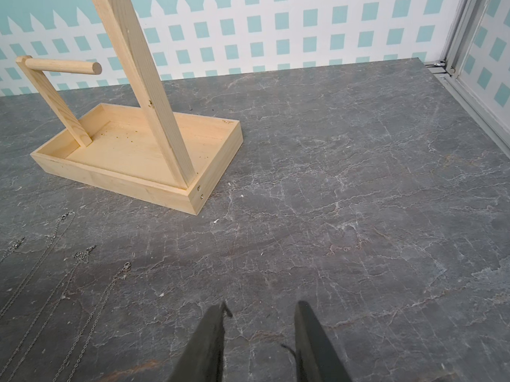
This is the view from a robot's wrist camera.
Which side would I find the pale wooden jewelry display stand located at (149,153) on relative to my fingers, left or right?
left

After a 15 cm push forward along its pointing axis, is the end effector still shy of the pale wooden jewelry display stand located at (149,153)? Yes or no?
Yes

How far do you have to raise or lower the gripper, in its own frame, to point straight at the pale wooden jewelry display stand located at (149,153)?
6.7 cm down

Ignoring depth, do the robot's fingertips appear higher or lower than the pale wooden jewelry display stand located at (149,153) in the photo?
Lower

